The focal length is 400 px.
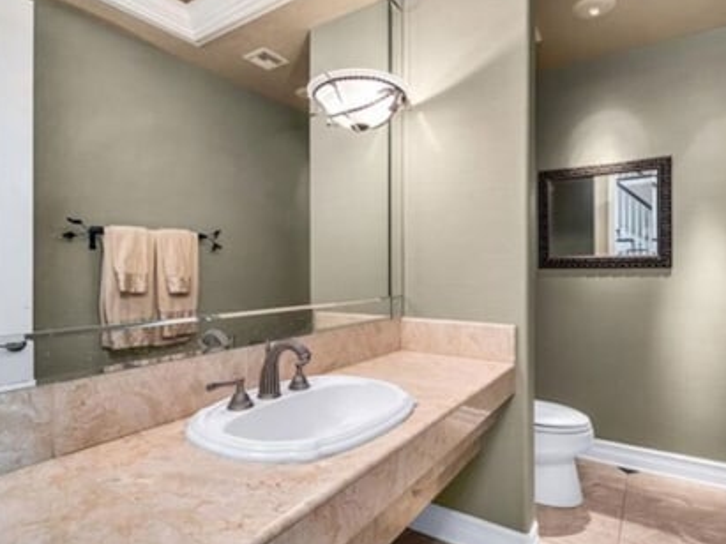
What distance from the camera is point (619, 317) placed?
2.25 m

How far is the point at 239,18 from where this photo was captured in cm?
131

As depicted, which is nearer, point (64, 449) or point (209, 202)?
point (64, 449)

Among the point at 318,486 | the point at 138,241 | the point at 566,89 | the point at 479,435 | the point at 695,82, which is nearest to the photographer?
the point at 318,486

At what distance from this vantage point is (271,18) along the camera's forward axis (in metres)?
1.42

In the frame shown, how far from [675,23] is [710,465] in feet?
7.71

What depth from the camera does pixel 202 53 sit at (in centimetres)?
122

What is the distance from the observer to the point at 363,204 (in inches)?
71.0

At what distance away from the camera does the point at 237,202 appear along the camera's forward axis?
4.32 feet

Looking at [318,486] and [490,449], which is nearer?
[318,486]

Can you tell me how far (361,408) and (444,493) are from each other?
0.76m

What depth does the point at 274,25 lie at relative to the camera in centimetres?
144

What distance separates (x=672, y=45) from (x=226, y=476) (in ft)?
9.46

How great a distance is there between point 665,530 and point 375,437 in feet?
5.64

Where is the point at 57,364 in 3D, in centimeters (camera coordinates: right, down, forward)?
(-64, 20, 93)

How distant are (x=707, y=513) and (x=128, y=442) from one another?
243 centimetres

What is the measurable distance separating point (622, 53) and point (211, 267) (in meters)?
2.55

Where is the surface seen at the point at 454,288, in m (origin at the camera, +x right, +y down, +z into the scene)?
(0.41, 0.07, 1.70)

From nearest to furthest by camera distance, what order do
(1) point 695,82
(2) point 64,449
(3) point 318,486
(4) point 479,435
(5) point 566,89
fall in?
(3) point 318,486 < (2) point 64,449 < (4) point 479,435 < (1) point 695,82 < (5) point 566,89

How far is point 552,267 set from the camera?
246cm

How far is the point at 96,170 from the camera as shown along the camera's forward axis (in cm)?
101

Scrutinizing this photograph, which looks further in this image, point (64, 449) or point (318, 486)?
point (64, 449)

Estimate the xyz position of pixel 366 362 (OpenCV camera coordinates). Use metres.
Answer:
(0.03, 0.37, 1.64)
